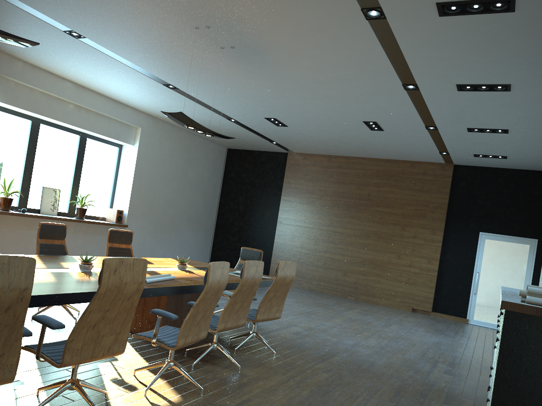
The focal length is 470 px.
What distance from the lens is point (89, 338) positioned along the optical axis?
10.1 feet

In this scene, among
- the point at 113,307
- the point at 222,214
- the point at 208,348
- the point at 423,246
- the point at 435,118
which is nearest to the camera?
the point at 113,307

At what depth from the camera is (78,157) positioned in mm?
10105

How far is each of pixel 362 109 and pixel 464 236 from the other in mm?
4967

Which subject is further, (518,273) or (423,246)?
(423,246)

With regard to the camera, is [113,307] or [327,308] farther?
[327,308]

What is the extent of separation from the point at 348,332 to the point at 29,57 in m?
7.05

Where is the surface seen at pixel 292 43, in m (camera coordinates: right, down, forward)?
(0.26, -2.18, 5.63)

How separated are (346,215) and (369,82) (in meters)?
6.07

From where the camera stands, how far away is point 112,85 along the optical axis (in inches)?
353

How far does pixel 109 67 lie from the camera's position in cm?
779

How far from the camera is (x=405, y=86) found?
21.4 ft

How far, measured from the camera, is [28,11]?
594 cm

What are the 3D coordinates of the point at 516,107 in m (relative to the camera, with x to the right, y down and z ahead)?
(3.48, -1.67, 6.65)

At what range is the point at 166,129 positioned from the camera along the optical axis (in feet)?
38.6

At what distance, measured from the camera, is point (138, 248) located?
1145 centimetres

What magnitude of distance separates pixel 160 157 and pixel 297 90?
5.35 meters

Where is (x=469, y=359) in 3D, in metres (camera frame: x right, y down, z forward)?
(2.97, 2.01, 7.01)

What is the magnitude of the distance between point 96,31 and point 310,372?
515 cm

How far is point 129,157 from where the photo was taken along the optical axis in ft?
36.3

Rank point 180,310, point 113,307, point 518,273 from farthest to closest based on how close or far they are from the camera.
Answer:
point 518,273 → point 180,310 → point 113,307

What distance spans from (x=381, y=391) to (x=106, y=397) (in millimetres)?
2691

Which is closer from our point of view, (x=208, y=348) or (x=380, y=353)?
(x=208, y=348)
